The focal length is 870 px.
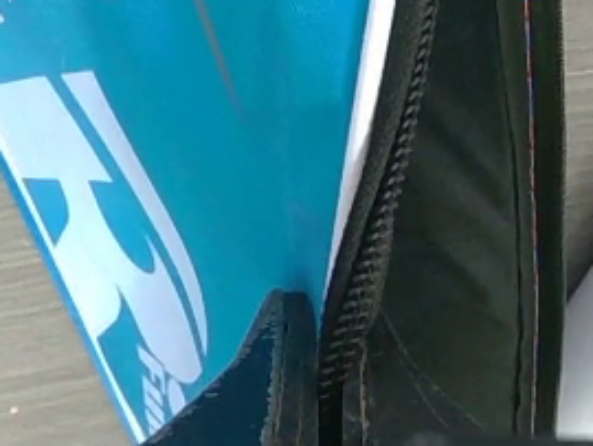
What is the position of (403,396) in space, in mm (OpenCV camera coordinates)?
(12, 19, 95)

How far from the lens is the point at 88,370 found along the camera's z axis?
0.35 m

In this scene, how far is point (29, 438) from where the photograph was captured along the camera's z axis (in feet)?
1.15

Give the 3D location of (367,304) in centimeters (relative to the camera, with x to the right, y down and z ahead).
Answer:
(1.0, 1.1, 11.6)

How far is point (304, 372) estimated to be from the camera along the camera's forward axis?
104 millimetres

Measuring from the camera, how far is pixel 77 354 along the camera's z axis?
1.129 feet

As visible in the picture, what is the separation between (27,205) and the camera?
0.987 feet

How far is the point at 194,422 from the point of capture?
0.09 meters

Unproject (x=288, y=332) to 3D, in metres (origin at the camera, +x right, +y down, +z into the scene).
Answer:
(-0.001, 0.015, 0.120)

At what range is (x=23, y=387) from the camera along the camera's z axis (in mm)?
342

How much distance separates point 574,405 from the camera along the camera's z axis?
0.38 metres

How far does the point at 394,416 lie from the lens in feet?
0.29
